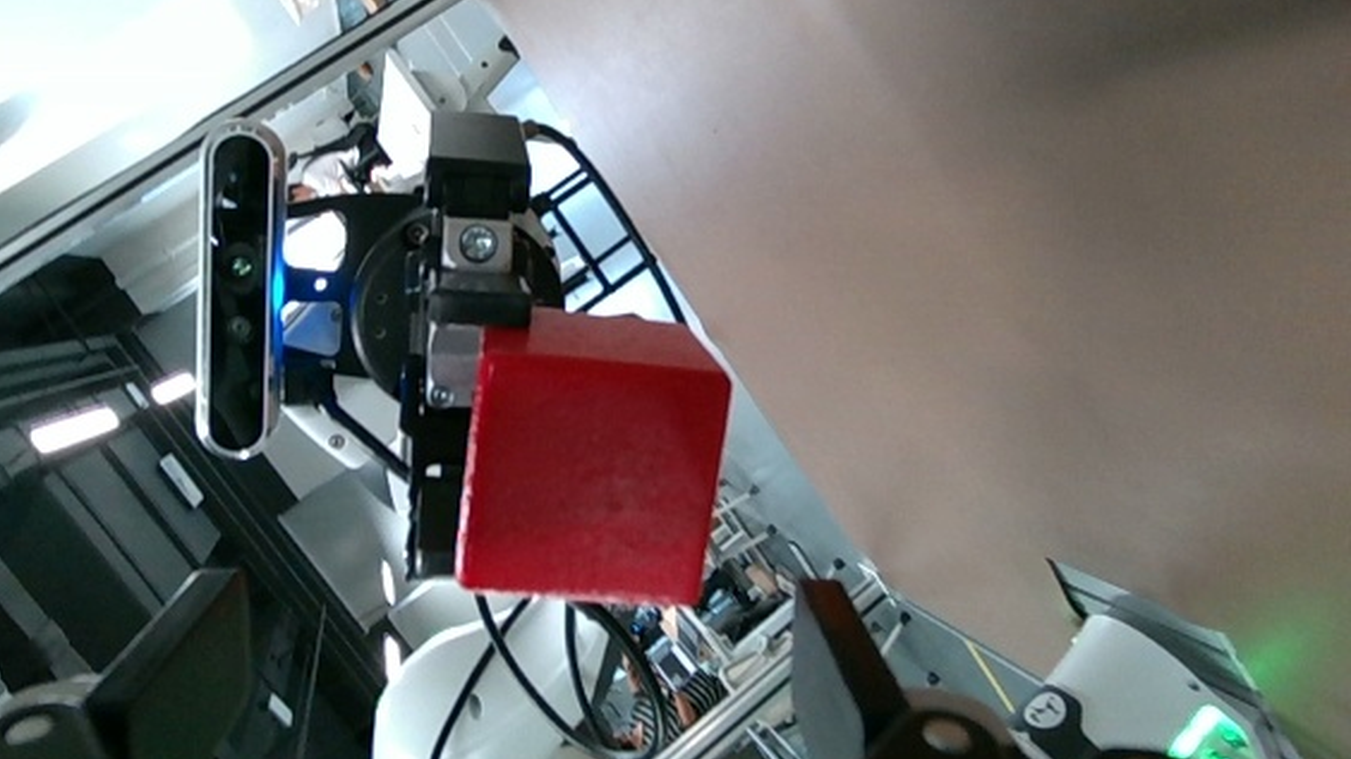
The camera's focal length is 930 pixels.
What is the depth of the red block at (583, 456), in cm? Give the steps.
Physical size ≈ 6.0 cm
Edges: (471, 444), (716, 472)
Apparent size = √((716 − 471)² + (472 − 444)²) = 247 px
Distance = focal length × physical size / apparent size = 930 × 6.0 / 247 = 22.6 cm
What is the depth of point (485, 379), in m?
0.22
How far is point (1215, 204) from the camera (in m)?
0.48
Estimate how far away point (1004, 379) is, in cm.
77.3
